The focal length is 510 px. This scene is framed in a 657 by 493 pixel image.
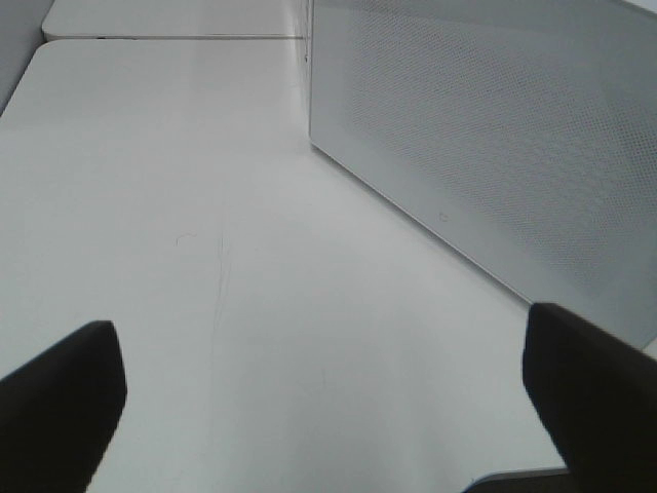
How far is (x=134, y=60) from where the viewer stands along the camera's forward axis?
2.101 ft

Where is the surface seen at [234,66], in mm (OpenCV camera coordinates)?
(-115, -198, 637)

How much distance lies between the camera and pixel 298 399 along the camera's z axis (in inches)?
14.31

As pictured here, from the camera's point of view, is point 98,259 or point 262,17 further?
point 262,17

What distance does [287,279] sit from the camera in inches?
16.96

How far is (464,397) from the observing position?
0.368 meters

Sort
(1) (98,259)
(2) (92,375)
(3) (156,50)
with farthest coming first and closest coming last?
1. (3) (156,50)
2. (1) (98,259)
3. (2) (92,375)

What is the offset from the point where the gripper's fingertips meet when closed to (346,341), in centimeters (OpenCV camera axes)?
(1.5, 6.0, 27.4)

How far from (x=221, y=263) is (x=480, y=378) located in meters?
0.230

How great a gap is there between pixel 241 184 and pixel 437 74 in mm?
227

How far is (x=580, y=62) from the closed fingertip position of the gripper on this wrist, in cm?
24.7

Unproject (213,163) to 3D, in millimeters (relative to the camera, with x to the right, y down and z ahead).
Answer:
(-117, -62, 521)

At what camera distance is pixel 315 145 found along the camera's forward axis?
0.530 metres

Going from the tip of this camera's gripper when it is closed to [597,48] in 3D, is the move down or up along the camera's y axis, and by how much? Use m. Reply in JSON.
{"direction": "up", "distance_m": 0.125}

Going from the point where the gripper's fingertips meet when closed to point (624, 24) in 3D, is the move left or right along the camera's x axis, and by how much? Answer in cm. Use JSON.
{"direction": "right", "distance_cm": 15.0}

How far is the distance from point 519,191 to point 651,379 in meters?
0.293

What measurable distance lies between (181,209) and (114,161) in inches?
4.00

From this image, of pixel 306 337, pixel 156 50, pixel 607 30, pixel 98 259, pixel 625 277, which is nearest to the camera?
pixel 607 30

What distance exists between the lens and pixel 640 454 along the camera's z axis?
82 millimetres

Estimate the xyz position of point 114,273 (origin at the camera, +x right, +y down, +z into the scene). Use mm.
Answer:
(-179, 42, 430)

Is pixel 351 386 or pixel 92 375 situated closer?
pixel 92 375

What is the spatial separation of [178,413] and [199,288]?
0.104 meters

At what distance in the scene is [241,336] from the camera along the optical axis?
0.394 m

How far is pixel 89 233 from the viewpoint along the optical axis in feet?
1.501

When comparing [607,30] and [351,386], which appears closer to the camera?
[607,30]

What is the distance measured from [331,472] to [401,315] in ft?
0.430

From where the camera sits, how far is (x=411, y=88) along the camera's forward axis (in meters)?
0.387
